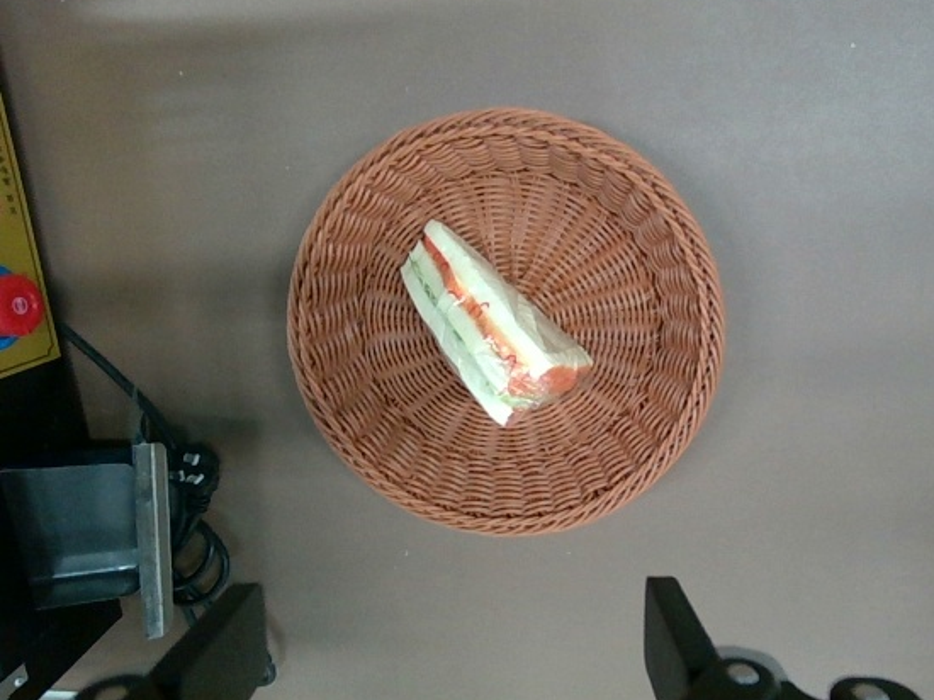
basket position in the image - <338, 243>
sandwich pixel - <491, 323>
